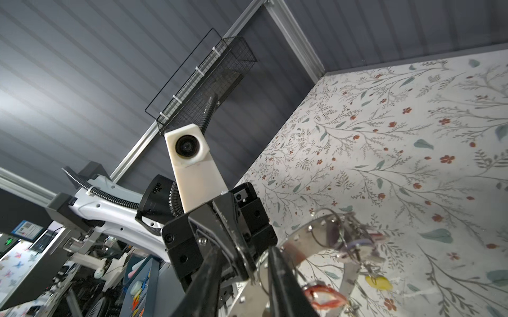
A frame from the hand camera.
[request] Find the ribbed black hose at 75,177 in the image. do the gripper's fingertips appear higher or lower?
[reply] lower
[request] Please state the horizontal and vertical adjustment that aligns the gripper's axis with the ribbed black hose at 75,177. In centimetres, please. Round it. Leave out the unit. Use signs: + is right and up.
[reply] [-31, -10]
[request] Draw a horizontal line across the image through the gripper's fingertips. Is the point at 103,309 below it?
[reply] yes
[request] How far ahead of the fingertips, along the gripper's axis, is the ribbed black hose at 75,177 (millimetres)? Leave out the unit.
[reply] 218
